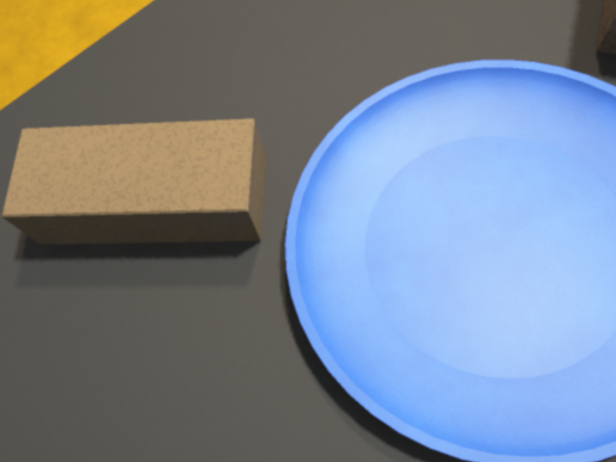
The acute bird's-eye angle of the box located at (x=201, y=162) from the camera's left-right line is 1 deg.
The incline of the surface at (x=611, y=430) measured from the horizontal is 27 deg.
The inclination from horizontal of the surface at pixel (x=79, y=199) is 0 deg.
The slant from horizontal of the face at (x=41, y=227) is 90 deg.
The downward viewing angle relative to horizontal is 65 deg.
